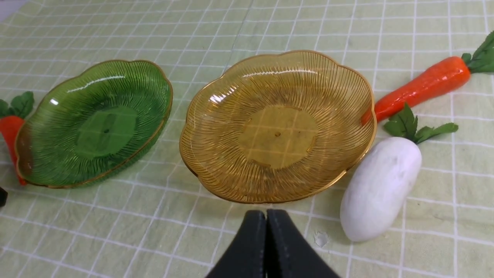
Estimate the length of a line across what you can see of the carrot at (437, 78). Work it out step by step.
True size: about 3.9 cm
Edges: (430, 66), (445, 93)
Size in the image = sqrt((445 - 430)^2 + (93 - 66)^2) = 31 px
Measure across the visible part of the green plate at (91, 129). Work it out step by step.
True size: about 24.9 cm
Edges: (16, 167), (170, 84)
Size in the image = sqrt((170 - 16)^2 + (167 - 84)^2) = 175 px
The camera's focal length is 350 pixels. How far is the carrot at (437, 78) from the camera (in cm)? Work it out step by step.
Distance = focal length * true size / size in the image = 350 * 3.9 / 31 = 44.0 cm
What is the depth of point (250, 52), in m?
0.601
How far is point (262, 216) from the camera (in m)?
0.109
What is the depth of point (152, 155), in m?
0.508
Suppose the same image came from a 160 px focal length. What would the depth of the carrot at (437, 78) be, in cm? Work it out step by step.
Distance = focal length * true size / size in the image = 160 * 3.9 / 31 = 20.1 cm
